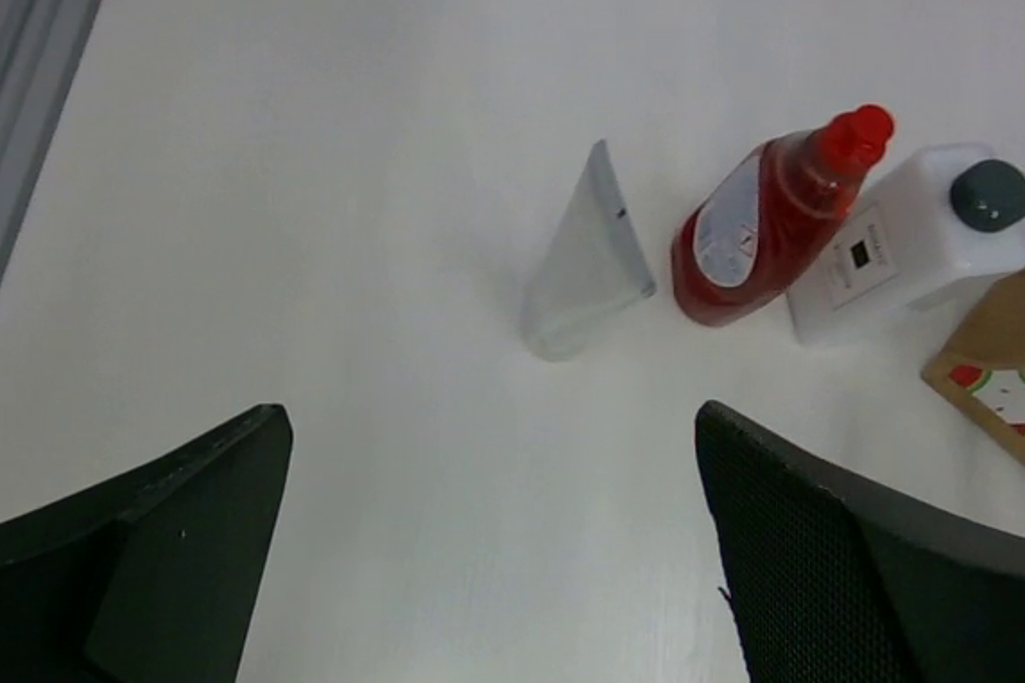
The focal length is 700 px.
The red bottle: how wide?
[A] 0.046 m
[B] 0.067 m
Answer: [B]
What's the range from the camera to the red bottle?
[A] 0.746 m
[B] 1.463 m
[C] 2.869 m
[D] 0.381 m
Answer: [D]
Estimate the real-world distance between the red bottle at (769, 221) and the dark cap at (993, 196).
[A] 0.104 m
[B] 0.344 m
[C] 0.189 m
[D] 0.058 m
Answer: [A]
